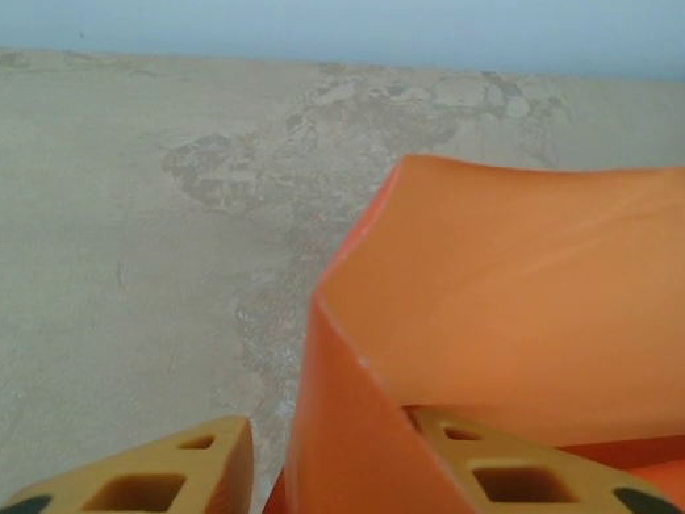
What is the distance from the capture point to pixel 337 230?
34.2cm

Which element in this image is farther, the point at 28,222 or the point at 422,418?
the point at 28,222

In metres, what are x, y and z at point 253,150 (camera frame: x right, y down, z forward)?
(-0.067, -0.079, 0.378)

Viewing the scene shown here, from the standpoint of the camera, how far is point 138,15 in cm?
45.6

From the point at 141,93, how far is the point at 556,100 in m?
0.39

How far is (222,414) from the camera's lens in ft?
0.81

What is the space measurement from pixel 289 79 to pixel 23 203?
24.3 cm

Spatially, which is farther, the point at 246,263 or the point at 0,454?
the point at 246,263

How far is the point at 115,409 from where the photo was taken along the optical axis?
0.24 m

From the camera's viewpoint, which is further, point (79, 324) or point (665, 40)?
point (665, 40)

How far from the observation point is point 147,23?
463mm

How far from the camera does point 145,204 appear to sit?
0.32 meters

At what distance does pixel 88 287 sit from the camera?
27.7cm

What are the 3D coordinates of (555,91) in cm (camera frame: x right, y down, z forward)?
(21.9, -17.0, 52.9)

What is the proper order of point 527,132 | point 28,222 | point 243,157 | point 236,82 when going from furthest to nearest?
1. point 527,132
2. point 236,82
3. point 243,157
4. point 28,222

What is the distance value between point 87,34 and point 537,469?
0.52 m

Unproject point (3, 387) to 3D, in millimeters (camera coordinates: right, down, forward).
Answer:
(-160, 61, 234)

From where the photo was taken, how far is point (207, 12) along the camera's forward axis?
46.9 centimetres

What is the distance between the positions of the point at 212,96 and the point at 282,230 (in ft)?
0.51

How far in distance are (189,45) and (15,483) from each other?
409mm

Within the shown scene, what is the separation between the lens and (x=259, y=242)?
1.056 ft

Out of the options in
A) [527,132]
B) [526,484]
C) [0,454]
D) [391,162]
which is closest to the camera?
[526,484]

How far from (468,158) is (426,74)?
0.13 meters
